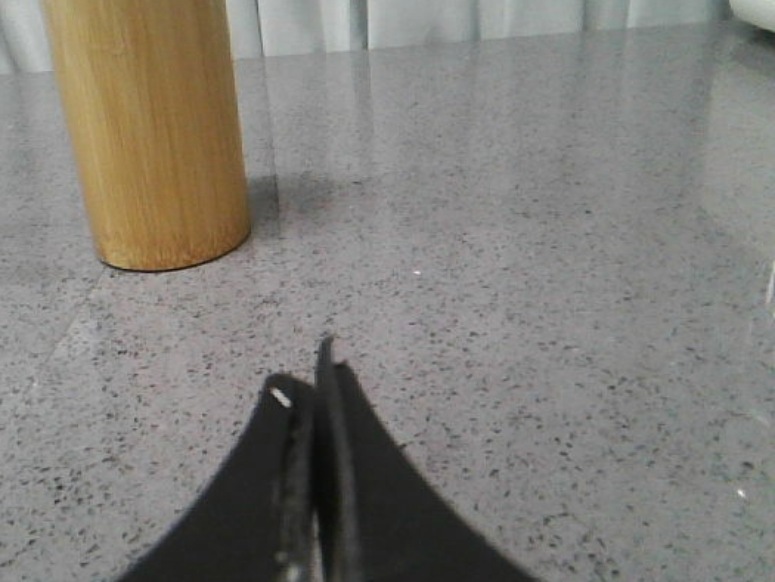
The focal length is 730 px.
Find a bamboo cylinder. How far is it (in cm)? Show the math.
Position in the image: (140, 37)
Opposite edges: (68, 127), (235, 106)
Apparent span = √((235 − 68)² + (127 − 106)²) = 168 px
Actual span ≈ 7.5 cm
Depth = focal length × actual span / apparent span = 730 × 7.5 / 168 = 32.6 cm
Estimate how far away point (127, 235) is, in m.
0.336
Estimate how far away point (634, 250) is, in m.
0.324
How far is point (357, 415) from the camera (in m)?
0.096
